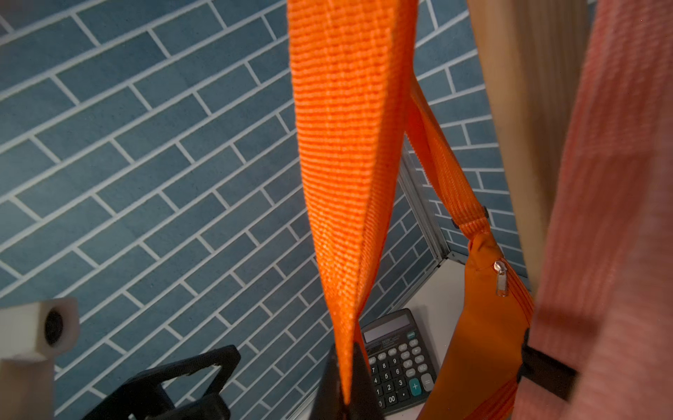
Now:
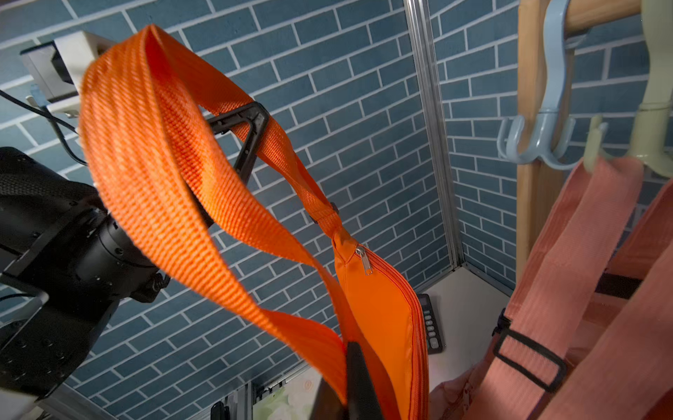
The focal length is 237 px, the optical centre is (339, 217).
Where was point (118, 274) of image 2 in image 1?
out of view
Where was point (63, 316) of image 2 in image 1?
moved
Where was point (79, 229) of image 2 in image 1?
out of view
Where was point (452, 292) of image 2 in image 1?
[439, 295]
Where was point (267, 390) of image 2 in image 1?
out of view
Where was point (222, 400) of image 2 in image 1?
out of view
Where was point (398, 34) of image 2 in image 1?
out of view
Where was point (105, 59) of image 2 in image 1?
moved
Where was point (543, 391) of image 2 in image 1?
out of view
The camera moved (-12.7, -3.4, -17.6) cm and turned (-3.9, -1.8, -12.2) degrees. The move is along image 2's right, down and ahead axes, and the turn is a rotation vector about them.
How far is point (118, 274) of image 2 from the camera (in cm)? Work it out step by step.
Match in image 1: out of view, so can't triangulate
Estimated depth: about 17.9 cm
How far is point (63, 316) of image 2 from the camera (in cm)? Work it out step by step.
Match in image 1: it moved, so can't triangulate
Estimated depth: about 16.5 cm
